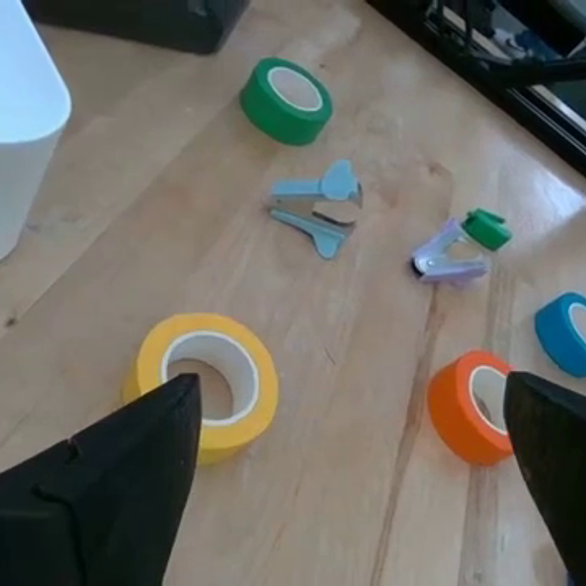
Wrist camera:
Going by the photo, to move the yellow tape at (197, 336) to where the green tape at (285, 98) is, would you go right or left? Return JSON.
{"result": "right"}
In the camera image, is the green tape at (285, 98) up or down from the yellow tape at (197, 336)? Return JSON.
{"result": "up"}
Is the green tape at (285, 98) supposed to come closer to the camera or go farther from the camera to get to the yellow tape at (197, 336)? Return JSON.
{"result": "closer"}
